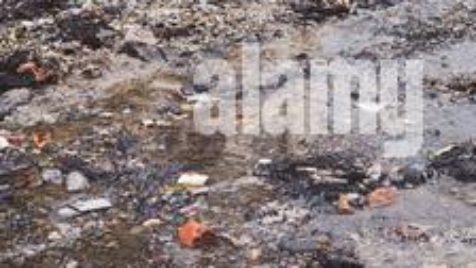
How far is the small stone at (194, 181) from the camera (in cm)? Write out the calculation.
Endpoints: (178, 177), (206, 183)
Real span ≈ 9.8 cm
Span in the image = √((206 - 178)² + (183 - 177)²) = 29 px
Focal length ≈ 1070 px
Distance = focal length · real span / span in the image = 1070 · 9.8 / 29 = 361.6 cm
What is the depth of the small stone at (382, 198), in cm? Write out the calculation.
Endpoints: (366, 199), (398, 194)
Real span ≈ 10.5 cm
Span in the image = √((398 - 366)² + (199 - 194)²) = 32 px
Distance = focal length · real span / span in the image = 1070 · 10.5 / 32 = 351.1 cm
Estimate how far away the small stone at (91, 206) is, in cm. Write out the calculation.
Endpoints: (71, 208), (111, 202)
Real span ≈ 13.2 cm
Span in the image = √((111 - 71)² + (208 - 202)²) = 40 px
Distance = focal length · real span / span in the image = 1070 · 13.2 / 40 = 353.1 cm
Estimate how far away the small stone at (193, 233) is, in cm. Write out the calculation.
Endpoints: (176, 233), (214, 233)
Real span ≈ 11.6 cm
Span in the image = 214 - 176 = 38 px
Distance = focal length · real span / span in the image = 1070 · 11.6 / 38 = 326.6 cm
